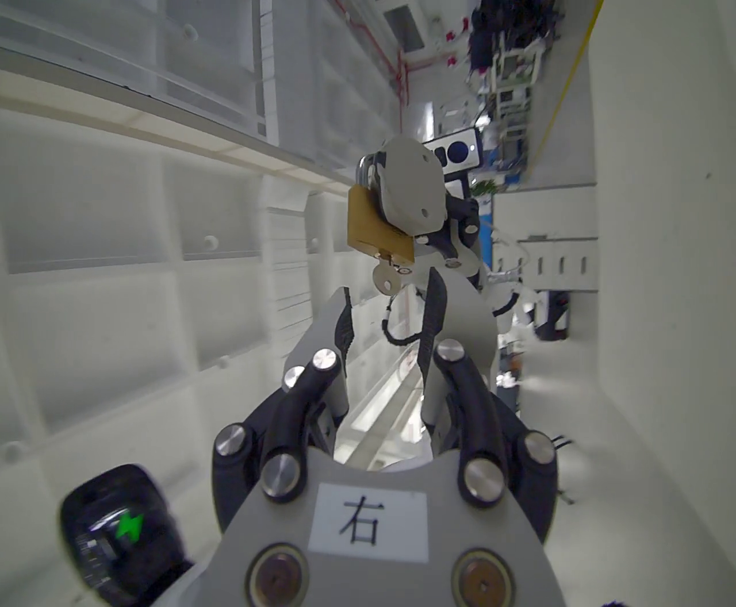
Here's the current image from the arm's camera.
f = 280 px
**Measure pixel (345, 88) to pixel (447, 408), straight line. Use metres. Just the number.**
5.13

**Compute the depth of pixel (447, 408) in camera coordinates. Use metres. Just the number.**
0.08

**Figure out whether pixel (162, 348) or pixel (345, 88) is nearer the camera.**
pixel (162, 348)

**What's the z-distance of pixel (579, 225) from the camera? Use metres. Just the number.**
1.90

